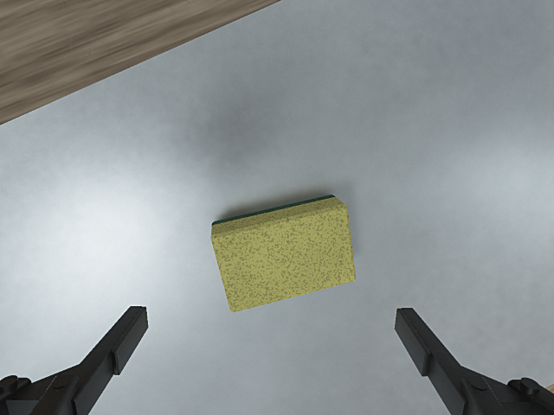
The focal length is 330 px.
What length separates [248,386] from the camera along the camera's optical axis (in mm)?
276

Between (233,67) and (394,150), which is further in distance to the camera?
(394,150)

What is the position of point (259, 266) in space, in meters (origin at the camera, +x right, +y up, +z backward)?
(-0.012, -0.039, -0.214)

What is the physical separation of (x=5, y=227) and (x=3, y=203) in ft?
0.053

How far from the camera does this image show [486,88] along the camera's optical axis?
23.4 centimetres

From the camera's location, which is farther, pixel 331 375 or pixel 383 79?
pixel 331 375

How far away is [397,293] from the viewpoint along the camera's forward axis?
27.4 cm

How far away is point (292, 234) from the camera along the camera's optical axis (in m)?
0.211

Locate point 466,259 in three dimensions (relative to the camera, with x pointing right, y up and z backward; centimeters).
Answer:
(16.0, -4.4, -27.6)

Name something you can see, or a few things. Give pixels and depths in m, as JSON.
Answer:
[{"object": "sponge", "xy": [284, 252], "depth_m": 0.214}]

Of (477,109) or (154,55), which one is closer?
(154,55)

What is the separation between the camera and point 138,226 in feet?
0.725

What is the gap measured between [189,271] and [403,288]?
0.176 m

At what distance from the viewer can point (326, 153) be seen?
0.228 m

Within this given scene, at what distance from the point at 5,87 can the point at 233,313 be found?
0.205m

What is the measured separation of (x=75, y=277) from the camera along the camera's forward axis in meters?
0.224

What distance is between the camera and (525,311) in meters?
0.305

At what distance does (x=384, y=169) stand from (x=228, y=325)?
0.553ft
